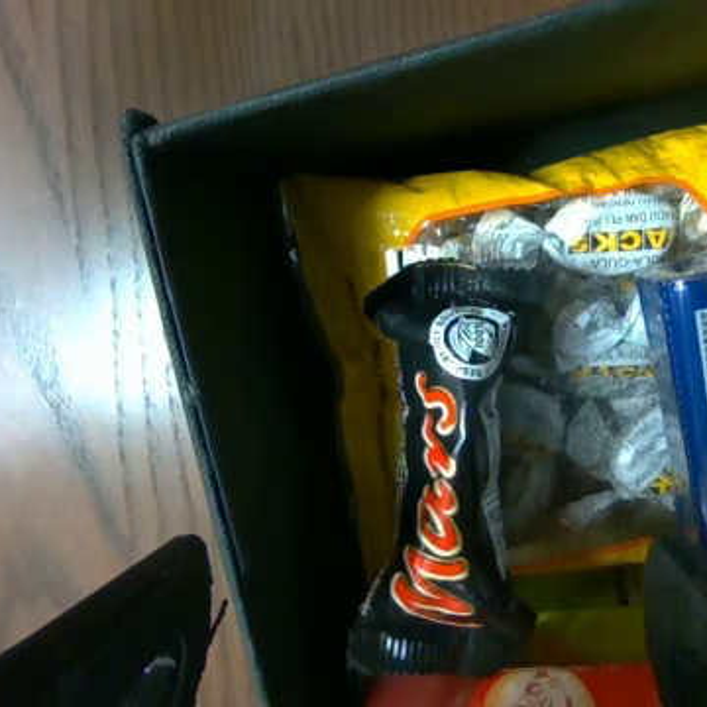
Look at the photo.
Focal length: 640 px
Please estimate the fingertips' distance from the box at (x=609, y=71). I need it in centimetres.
approx. 9.6cm
